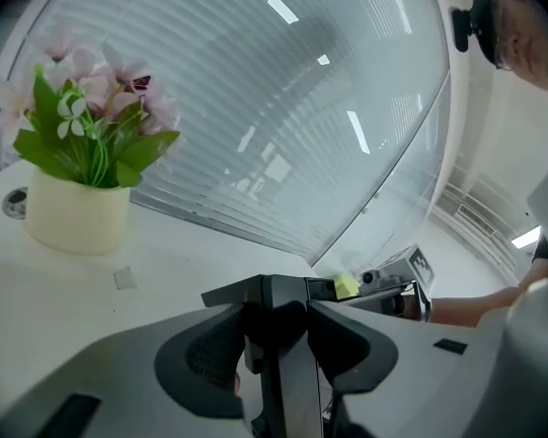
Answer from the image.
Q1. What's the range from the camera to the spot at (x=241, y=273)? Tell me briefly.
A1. Roughly 28.7 cm from the viewpoint.

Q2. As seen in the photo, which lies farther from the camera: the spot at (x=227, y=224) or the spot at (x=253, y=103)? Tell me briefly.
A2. The more distant is the spot at (x=227, y=224).

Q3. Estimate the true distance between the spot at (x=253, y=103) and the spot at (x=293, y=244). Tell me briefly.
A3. roughly 45.2 cm

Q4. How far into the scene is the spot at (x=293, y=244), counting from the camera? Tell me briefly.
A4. I'd say 55.9 cm.

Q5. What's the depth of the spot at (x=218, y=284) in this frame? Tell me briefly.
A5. I'd say 22.6 cm.

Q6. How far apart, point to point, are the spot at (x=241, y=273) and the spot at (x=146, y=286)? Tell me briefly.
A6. About 17.4 cm.

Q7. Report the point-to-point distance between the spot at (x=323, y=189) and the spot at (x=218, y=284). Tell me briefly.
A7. Around 40.5 cm, point to point.

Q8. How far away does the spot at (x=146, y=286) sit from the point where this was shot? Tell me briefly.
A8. Around 13.8 cm.

